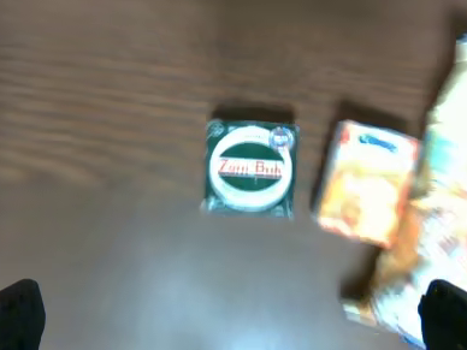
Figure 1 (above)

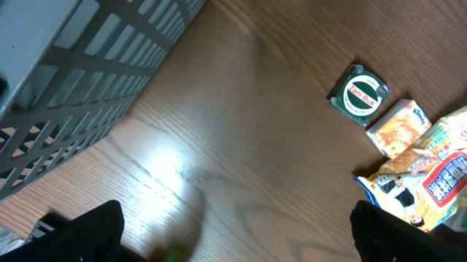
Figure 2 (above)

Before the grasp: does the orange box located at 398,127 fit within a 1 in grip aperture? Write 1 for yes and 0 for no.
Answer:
0
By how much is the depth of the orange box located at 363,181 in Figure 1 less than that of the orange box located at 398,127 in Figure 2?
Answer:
2.9 in
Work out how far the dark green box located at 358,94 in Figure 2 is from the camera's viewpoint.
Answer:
around 12.9 in
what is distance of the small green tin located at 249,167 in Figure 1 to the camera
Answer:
around 10.5 in
